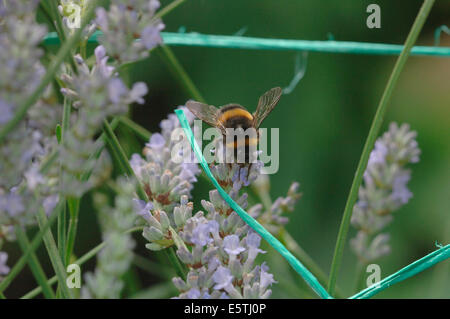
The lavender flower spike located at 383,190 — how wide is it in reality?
1.2 centimeters

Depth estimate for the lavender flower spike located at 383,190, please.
22.5 centimeters

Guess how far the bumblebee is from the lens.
21.1 centimeters

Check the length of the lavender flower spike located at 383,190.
3.6 centimeters

